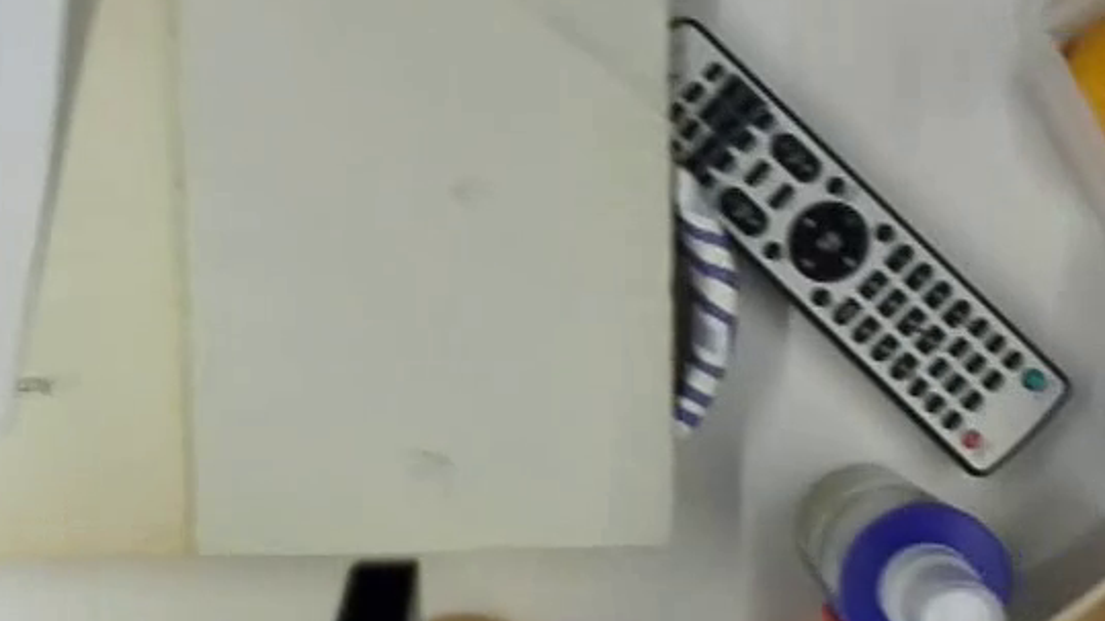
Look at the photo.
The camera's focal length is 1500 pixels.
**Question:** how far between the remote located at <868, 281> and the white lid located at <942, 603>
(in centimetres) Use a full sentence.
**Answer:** Measured in 3D, the distance from the remote located at <868, 281> to the white lid located at <942, 603> is 18.5 cm.

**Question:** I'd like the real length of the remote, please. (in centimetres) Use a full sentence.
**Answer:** At full length, the remote measures close to 18.2 cm.

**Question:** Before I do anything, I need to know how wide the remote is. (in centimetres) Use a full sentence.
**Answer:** Measured across, the remote comes to 4.8 cm.

